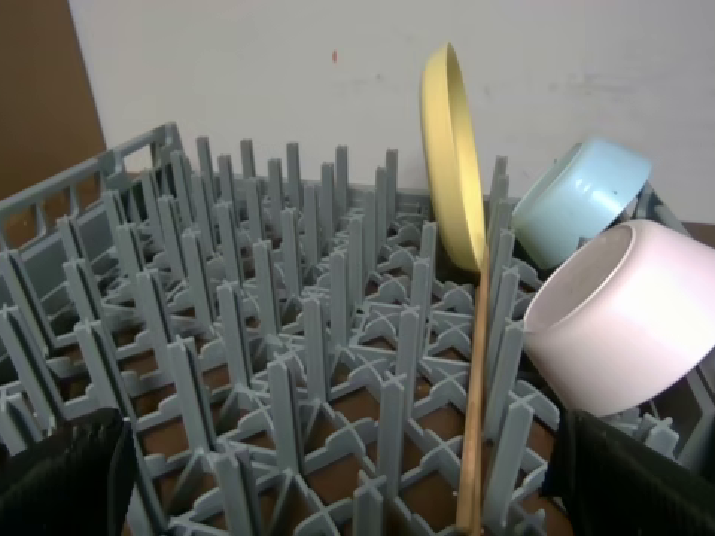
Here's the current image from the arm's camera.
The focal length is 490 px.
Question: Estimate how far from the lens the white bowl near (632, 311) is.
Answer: Its depth is about 22.4 cm.

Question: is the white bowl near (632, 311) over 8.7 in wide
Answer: no

